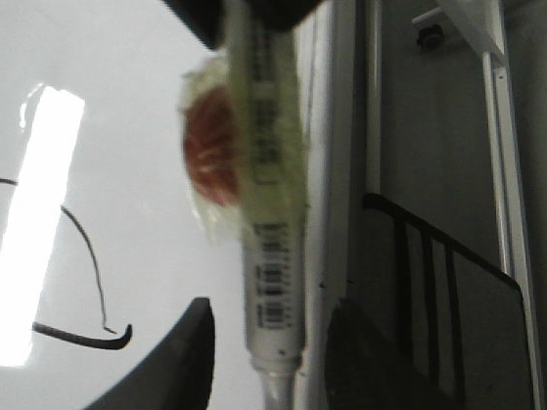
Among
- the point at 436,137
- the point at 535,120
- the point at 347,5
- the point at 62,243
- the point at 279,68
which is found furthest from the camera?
the point at 436,137

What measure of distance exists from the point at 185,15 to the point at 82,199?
135 mm

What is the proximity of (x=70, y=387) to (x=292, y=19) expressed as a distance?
162 millimetres

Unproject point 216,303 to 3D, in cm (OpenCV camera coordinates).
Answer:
(-2.3, 4.1, 19.9)

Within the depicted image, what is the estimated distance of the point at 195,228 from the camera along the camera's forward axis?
8.26 inches

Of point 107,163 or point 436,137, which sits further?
point 436,137

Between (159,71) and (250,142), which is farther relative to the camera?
(159,71)

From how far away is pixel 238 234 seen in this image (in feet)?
0.370

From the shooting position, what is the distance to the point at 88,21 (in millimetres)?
246

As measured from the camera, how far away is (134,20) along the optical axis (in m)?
0.248

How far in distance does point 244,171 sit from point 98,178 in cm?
13.3

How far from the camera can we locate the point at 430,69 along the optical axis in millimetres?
1337

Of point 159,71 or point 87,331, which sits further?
point 159,71

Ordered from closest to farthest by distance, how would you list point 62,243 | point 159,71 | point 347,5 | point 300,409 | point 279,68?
point 279,68
point 300,409
point 62,243
point 159,71
point 347,5

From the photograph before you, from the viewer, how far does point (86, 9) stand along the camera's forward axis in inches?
9.79

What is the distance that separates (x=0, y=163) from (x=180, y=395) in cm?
17.5

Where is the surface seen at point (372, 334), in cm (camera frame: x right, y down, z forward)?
(2.0, 2.5, 9.6)

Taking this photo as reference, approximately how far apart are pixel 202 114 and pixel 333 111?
13.1cm

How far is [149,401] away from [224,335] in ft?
0.410

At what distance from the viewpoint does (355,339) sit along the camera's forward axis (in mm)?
98

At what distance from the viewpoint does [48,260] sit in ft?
0.667

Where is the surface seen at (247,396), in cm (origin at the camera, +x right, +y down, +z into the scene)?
(-1.0, 7.3, 18.7)

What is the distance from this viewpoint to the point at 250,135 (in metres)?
0.103
